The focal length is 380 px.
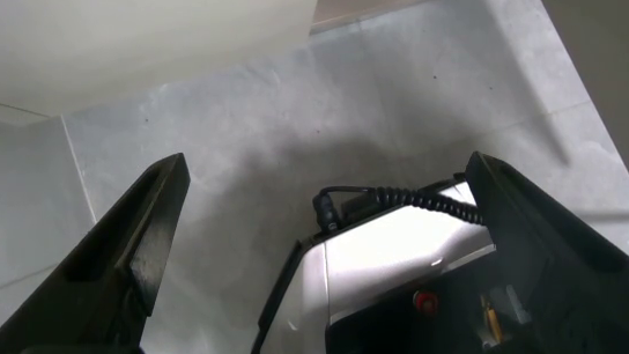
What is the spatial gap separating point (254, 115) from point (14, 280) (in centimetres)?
41.3

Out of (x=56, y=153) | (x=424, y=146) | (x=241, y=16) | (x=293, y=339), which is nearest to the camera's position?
(x=241, y=16)

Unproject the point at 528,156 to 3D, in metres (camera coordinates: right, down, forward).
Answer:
(0.407, -0.039, 0.727)

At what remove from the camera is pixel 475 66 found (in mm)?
711

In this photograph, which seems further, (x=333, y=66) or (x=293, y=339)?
(x=333, y=66)

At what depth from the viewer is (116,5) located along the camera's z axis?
0.974 ft

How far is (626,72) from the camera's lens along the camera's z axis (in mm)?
533

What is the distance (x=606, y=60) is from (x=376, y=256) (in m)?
0.44

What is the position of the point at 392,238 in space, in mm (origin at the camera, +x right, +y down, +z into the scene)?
(96, 77, 471)

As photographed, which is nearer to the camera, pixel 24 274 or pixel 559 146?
pixel 24 274

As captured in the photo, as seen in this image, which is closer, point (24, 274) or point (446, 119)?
point (24, 274)

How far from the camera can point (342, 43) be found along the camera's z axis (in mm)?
679

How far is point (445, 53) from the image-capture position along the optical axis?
0.70m

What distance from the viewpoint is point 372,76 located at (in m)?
0.69

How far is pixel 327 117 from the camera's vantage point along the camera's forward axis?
0.68m

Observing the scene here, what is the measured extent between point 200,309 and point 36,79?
455mm

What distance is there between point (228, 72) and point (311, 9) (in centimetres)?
25.1

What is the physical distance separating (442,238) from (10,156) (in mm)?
570

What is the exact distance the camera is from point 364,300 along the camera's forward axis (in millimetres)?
480

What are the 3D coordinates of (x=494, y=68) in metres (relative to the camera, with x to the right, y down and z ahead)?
(0.335, -0.203, 0.715)

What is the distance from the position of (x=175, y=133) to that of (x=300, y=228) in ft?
0.90

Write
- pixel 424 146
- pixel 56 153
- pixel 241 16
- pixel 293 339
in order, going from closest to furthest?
pixel 241 16, pixel 293 339, pixel 56 153, pixel 424 146

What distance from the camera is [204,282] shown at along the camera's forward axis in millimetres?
660
